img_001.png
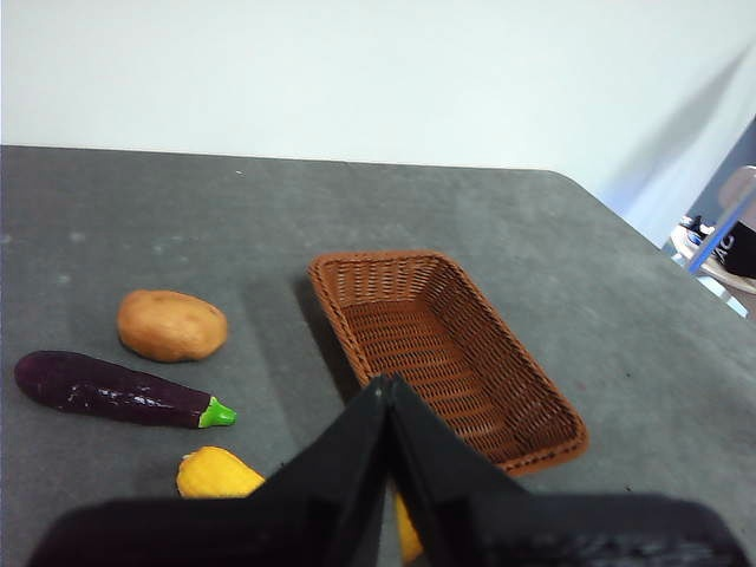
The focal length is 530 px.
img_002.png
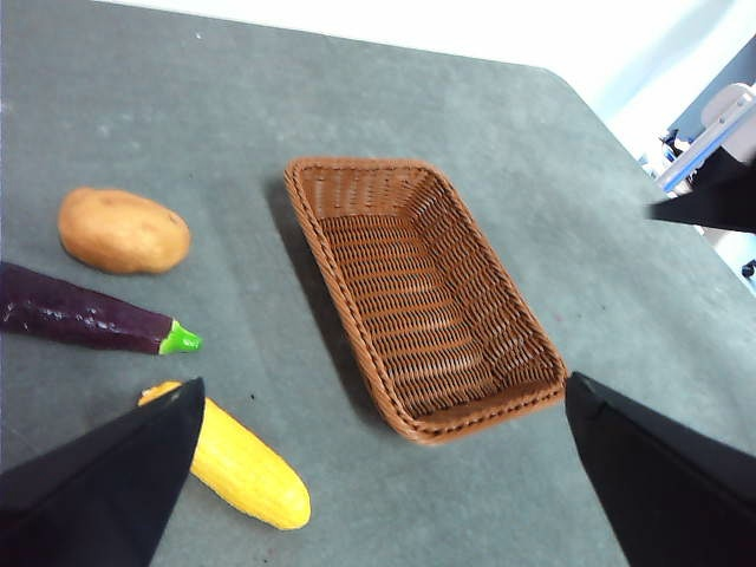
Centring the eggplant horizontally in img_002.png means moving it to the right.
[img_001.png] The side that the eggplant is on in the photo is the left.
